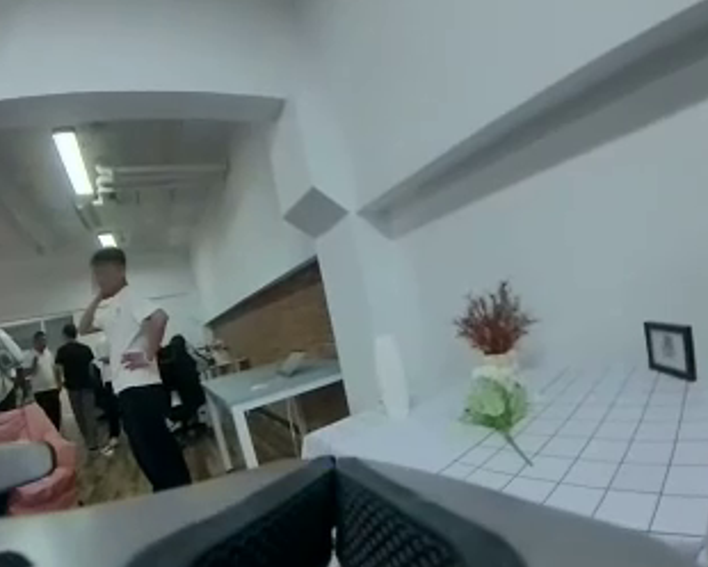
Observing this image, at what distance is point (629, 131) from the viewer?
2.366ft

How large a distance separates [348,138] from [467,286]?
2.781 feet

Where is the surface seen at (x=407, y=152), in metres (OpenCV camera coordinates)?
(0.198, -0.482, 1.213)

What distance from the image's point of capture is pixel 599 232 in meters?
0.840

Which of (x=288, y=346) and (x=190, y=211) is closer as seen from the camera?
(x=288, y=346)

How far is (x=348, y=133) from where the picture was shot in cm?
150.0

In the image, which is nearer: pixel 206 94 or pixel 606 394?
pixel 606 394

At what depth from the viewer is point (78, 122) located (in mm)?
1264

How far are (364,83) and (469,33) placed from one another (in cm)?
55.5

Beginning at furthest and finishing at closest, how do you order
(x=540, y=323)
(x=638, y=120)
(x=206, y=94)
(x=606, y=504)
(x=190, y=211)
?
1. (x=190, y=211)
2. (x=206, y=94)
3. (x=540, y=323)
4. (x=638, y=120)
5. (x=606, y=504)

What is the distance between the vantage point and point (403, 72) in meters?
1.155

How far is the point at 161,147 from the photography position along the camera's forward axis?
312.4 cm

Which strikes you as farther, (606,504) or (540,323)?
(540,323)

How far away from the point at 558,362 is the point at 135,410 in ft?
6.805

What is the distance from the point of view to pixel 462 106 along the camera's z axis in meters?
0.979

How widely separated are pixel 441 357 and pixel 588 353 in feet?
2.040

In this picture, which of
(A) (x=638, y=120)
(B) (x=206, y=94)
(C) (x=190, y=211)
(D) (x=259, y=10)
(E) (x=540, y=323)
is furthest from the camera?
(C) (x=190, y=211)

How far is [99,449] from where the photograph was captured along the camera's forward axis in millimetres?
3492

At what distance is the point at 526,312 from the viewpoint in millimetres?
1069

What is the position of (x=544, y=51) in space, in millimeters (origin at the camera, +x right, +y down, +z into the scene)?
(491, -594, 726)

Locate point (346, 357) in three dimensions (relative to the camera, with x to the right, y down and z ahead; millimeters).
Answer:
(-40, 385, 1750)

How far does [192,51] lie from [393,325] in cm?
161.1

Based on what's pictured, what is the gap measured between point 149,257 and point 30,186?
2377 mm
